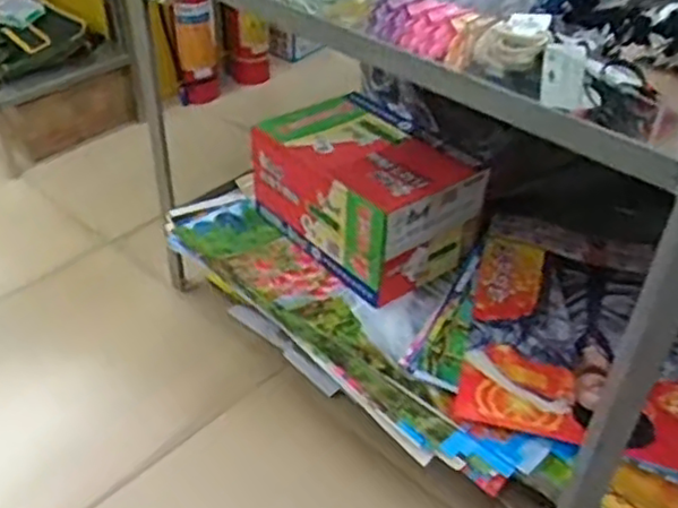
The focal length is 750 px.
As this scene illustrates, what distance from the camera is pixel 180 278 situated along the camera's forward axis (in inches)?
64.78

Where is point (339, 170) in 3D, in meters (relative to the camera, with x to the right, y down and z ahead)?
(-0.001, -0.151, 1.356)

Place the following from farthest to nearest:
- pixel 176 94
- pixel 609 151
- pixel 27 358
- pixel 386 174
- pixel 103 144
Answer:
pixel 176 94 > pixel 103 144 > pixel 27 358 > pixel 386 174 > pixel 609 151

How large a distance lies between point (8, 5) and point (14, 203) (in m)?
0.64

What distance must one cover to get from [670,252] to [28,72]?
1687 mm

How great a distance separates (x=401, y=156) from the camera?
1.38 m

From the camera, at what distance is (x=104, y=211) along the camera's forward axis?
185.8cm

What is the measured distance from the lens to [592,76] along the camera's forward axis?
801 mm

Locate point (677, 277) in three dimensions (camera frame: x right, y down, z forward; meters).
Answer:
(0.351, 0.025, 0.799)

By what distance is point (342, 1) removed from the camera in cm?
97.6

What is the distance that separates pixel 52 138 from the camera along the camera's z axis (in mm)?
2049

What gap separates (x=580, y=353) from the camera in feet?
4.22

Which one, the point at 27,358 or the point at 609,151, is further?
the point at 27,358

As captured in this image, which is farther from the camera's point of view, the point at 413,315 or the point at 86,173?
the point at 86,173

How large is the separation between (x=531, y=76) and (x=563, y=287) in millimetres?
646

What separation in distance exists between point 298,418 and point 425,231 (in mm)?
438

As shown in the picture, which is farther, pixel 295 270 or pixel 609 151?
pixel 295 270

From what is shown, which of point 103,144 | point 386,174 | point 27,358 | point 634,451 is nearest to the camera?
point 634,451

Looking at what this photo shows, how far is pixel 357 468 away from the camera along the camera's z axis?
132.4 cm

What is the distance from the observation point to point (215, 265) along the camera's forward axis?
1381 mm

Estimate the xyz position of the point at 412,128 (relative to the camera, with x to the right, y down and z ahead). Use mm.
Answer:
(141, -242, 1452)

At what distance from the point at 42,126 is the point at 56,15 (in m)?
0.36

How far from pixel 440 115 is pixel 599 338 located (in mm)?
505
